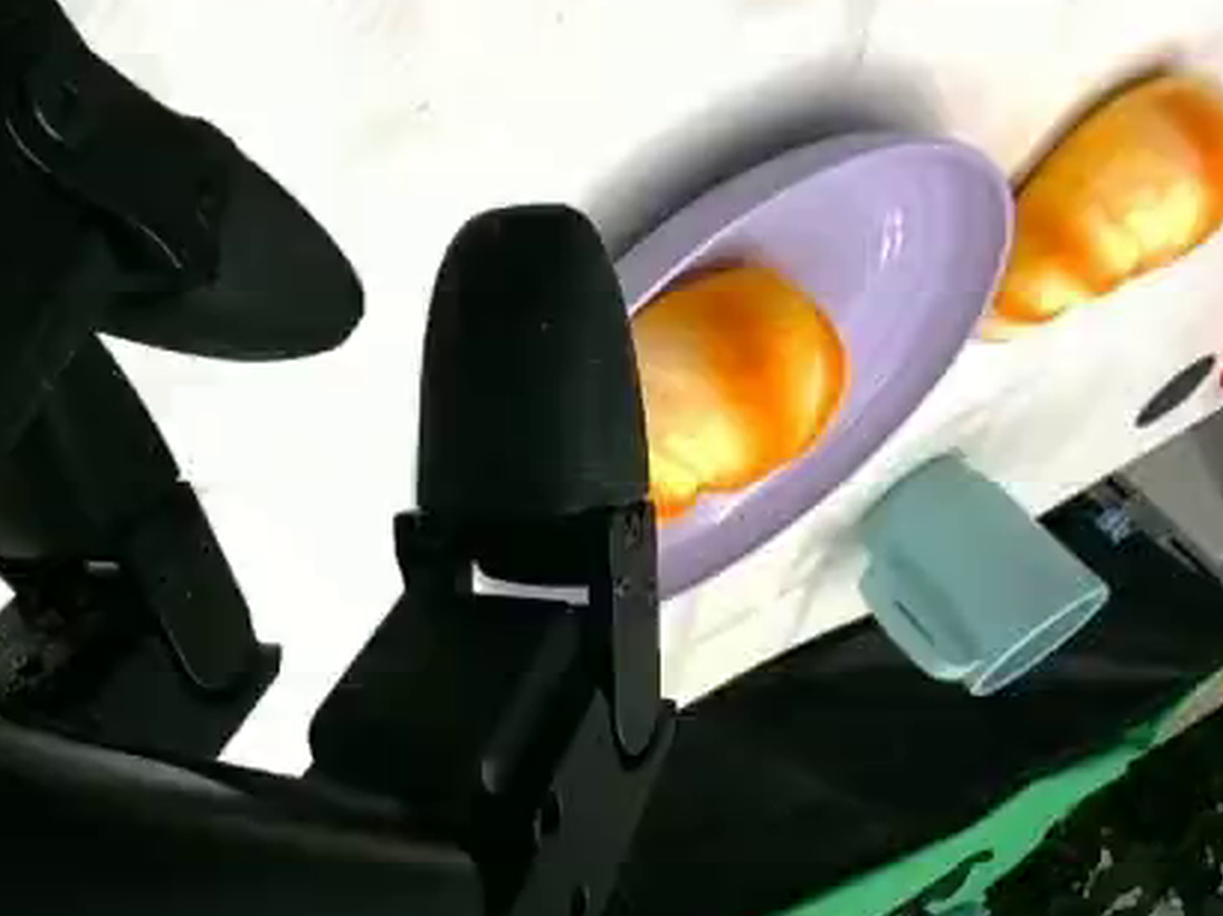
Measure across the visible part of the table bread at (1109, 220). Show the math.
Actual size ≈ 5.6 cm
Edges: (1064, 128), (1137, 278)
Apparent size = √((1137 - 1064)² + (278 - 128)²) = 167 px
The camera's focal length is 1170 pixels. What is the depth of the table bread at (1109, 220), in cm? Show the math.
Depth = focal length · actual size / apparent size = 1170 · 5.6 / 167 = 39.2 cm
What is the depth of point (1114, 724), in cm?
107.4
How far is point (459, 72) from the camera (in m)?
0.228
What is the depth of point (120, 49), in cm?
18.6
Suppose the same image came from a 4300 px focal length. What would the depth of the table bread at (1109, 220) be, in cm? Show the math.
Depth = focal length · actual size / apparent size = 4300 · 5.6 / 167 = 144.2 cm
